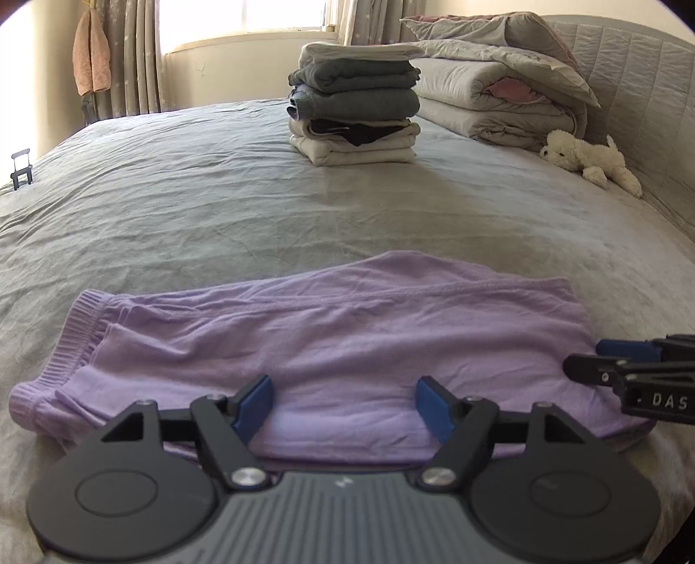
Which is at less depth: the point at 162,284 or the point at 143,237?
the point at 162,284
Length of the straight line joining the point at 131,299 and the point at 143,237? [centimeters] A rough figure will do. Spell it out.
thirteen centimetres
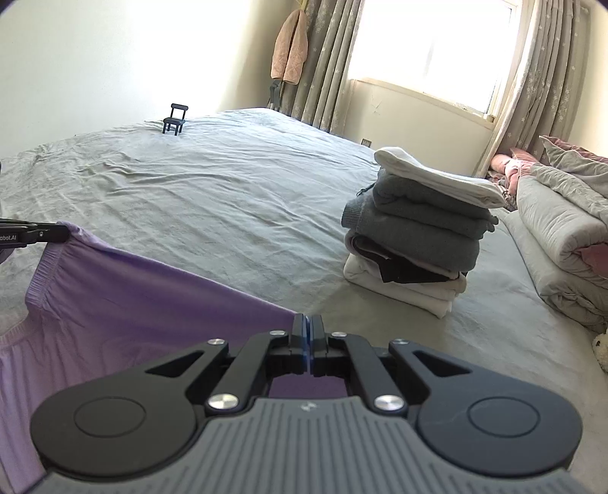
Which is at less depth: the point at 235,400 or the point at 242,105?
the point at 235,400
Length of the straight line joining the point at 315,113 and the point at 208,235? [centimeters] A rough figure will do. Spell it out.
two hundred twenty-four centimetres
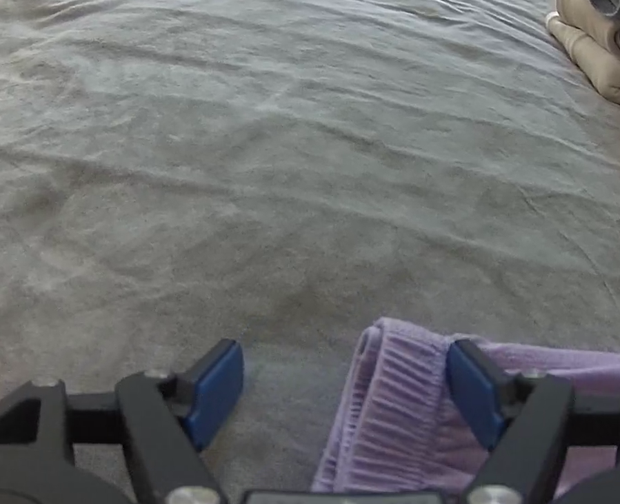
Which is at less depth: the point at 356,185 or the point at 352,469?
the point at 352,469
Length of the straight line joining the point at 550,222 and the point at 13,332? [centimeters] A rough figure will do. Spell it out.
twenty-five centimetres
